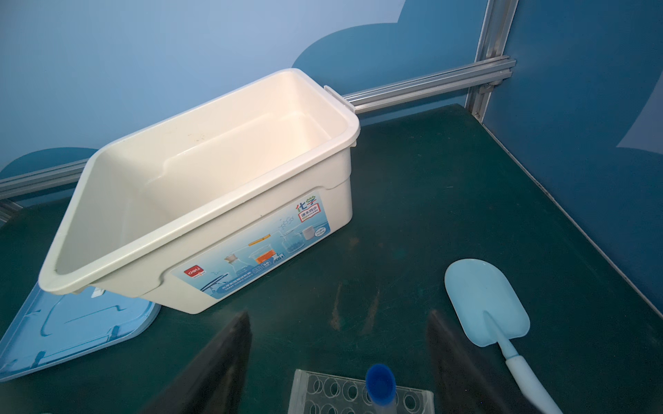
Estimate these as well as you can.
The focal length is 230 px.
What lateral direction in this image must the white plastic storage bin at 192,225 travel to become aligned with the gripper?
A: left
B: right
Answer:
B: right
Out of reach or not: with a 4 in straight-line reach from the fingertips, is the printed label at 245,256 out of reach?
A: Yes
B: No
Answer:
A: Yes
